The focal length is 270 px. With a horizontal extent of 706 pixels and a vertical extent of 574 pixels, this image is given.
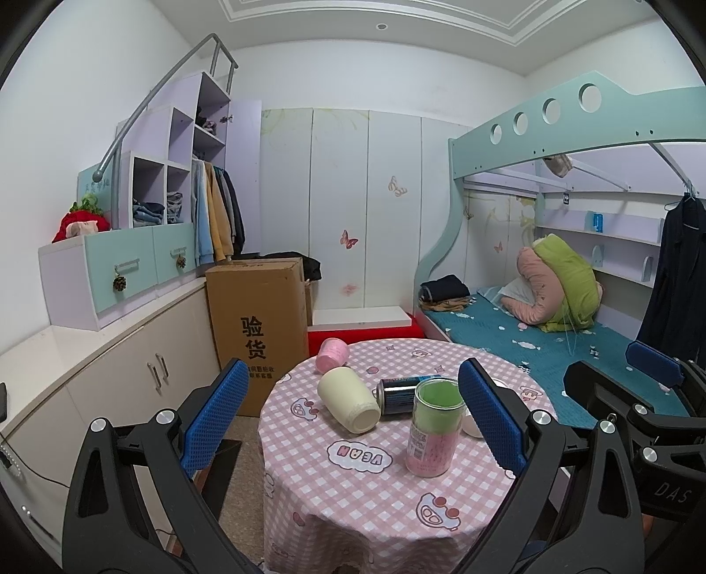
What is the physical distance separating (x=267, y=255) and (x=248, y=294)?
0.685 meters

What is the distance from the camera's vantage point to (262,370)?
1.262m

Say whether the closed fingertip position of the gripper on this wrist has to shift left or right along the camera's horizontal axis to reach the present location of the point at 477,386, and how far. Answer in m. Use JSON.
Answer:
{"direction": "right", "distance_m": 0.047}

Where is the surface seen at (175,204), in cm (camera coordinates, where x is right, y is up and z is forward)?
(-89.1, 40.0, 109.8)

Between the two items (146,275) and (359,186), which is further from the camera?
(359,186)

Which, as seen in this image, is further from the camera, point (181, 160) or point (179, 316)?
point (181, 160)

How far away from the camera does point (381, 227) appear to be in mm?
1891

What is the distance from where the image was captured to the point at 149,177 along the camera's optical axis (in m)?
0.888

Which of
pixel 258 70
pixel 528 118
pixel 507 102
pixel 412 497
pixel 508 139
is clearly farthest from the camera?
pixel 507 102

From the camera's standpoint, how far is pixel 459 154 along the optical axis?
1.666 m

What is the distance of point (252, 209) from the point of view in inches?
66.99

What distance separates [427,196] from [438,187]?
11.9cm

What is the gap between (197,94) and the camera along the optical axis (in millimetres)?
1037

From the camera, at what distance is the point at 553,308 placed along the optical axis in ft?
4.273

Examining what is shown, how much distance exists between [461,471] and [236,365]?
0.361 m

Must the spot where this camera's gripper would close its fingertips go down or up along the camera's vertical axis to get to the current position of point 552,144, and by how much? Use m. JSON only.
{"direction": "up", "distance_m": 0.619}

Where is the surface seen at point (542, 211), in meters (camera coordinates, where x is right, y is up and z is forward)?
(1.654, 0.638, 1.904)

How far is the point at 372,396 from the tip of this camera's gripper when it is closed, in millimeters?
309

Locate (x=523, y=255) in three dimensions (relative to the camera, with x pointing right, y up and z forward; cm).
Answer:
(117.7, 20.1, 161.8)

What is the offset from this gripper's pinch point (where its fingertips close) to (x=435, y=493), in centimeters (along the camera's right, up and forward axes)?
(10.7, -23.8, 13.3)

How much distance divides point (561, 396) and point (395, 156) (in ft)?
5.803

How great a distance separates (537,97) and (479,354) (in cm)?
113.9

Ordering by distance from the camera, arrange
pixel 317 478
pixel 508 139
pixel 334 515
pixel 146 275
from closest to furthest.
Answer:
pixel 334 515 < pixel 317 478 < pixel 146 275 < pixel 508 139

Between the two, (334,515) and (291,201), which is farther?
(291,201)

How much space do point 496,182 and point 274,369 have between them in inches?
80.50

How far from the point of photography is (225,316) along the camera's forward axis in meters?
1.182

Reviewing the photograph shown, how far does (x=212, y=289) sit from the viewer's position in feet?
3.756
